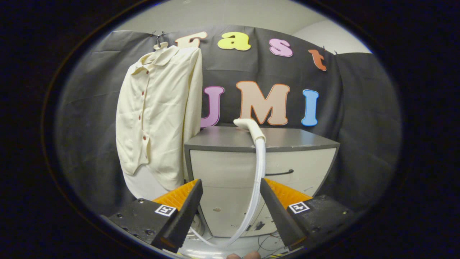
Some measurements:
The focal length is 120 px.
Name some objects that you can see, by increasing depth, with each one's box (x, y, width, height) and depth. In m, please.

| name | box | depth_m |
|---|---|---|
| white steamer hose | [190, 119, 76, 129] | 0.287 |
| gray drawer cabinet | [185, 126, 155, 111] | 0.310 |
| cream button shirt | [116, 42, 86, 157] | 0.310 |
| purple letter U | [201, 86, 24, 42] | 0.658 |
| blue letter I | [302, 90, 17, 36] | 0.713 |

